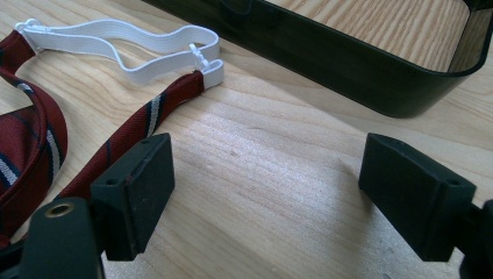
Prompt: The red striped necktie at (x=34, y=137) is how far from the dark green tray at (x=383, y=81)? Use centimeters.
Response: Just about 15 centimetres.

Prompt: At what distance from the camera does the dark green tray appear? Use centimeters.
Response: Looks like 10 centimetres.

